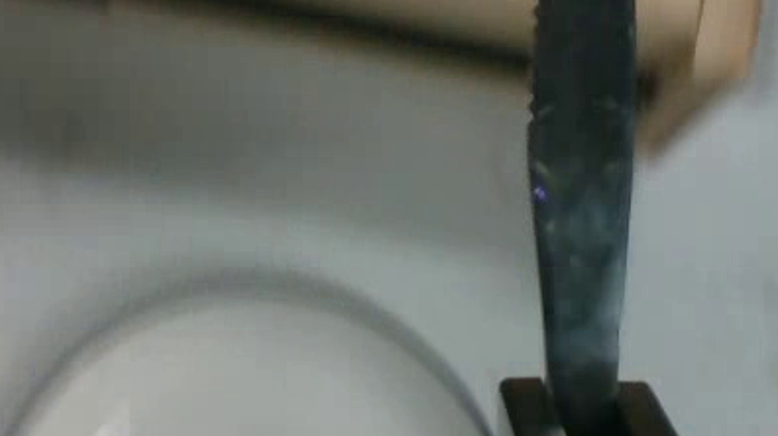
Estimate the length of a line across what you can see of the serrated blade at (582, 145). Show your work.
Physical size ≈ 1.5 cm
Edges: (527, 142), (633, 148)
Size in pixels = √((633 - 527)² + (148 - 142)²) = 106 px
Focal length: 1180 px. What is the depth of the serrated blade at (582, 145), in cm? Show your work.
Distance from the camera = focal length × physical size / size in pixels = 1180 × 1.5 / 106 = 16.7 cm
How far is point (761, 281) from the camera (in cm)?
44.2
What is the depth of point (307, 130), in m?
0.449
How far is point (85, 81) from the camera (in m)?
0.450
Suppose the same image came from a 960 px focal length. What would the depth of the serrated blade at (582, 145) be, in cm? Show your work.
Distance from the camera = focal length × physical size / size in pixels = 960 × 1.5 / 106 = 13.6 cm
